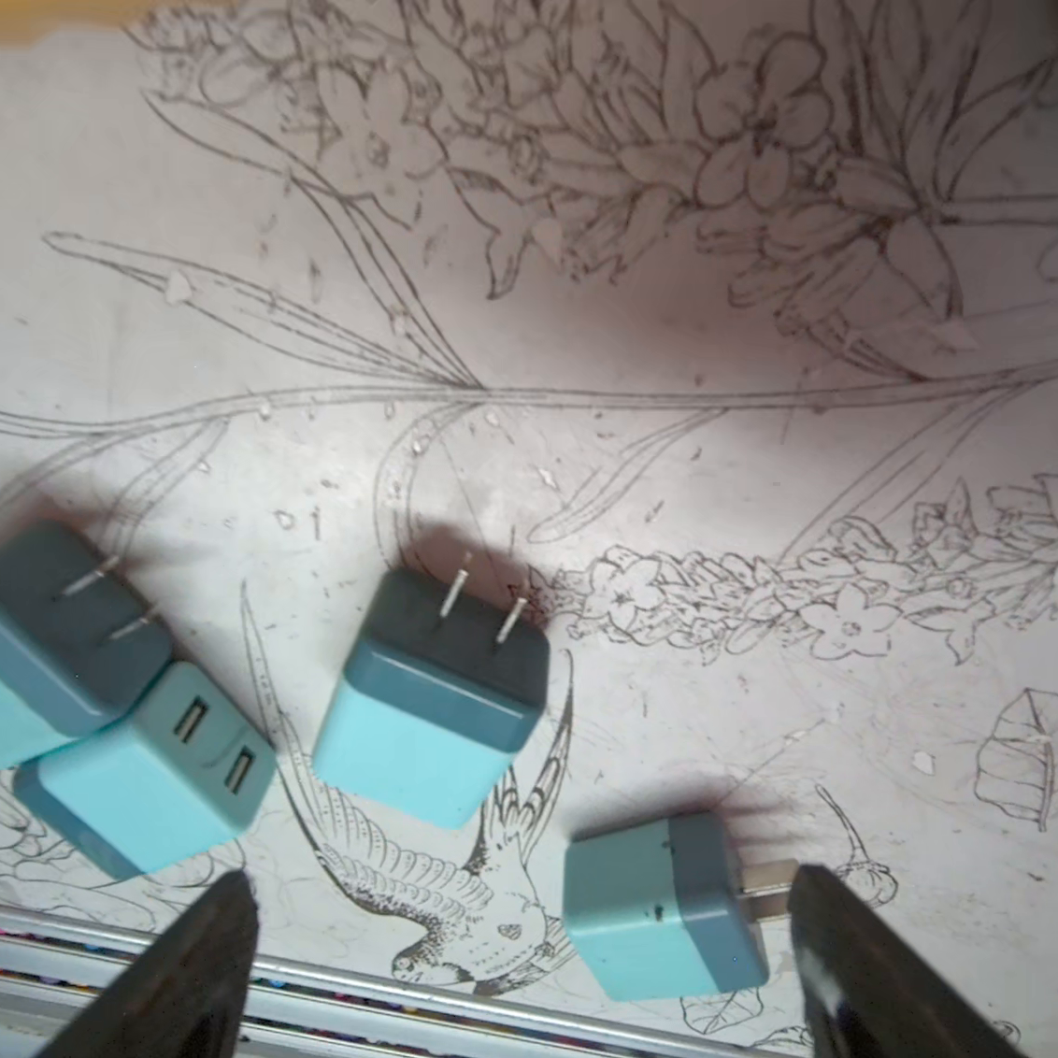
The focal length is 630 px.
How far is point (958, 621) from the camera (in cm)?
14.0
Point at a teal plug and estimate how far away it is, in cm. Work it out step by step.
Pixel: (435, 710)
Edge pixels: (394, 806), (480, 601)
Apparent size = sqrt((480 - 394)^2 + (806 - 601)^2) = 222 px
True size ≈ 4.7 cm
Distance = focal length * true size / apparent size = 630 * 4.7 / 222 = 13.3 cm
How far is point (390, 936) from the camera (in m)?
0.218
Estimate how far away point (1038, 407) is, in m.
0.116
